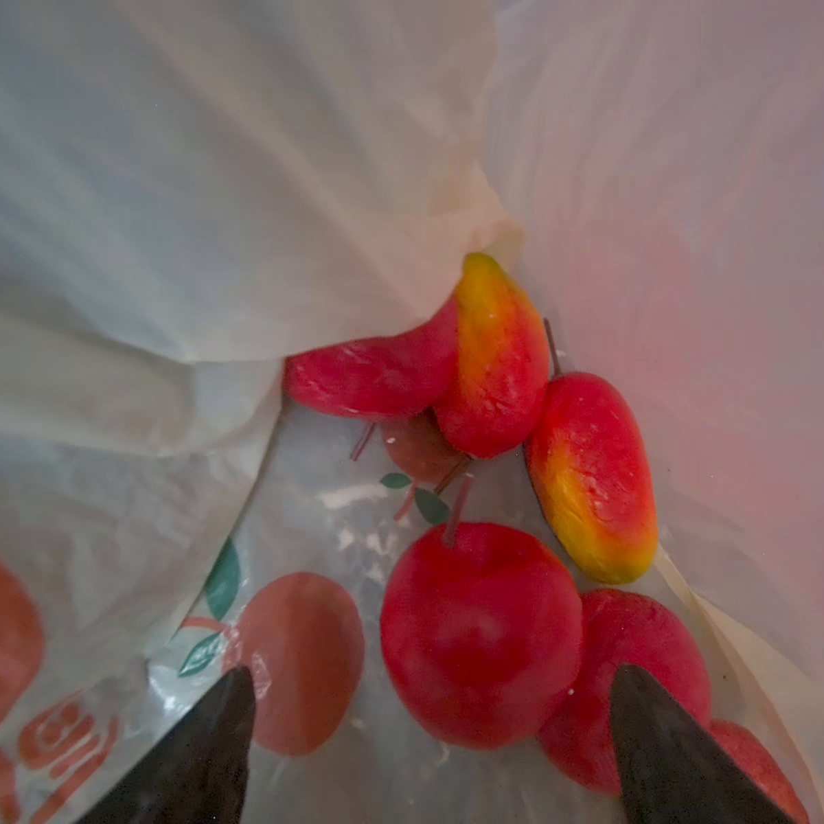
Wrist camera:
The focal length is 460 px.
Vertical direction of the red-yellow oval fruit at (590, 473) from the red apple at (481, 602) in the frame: up
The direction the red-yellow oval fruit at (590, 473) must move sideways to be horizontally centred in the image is left.
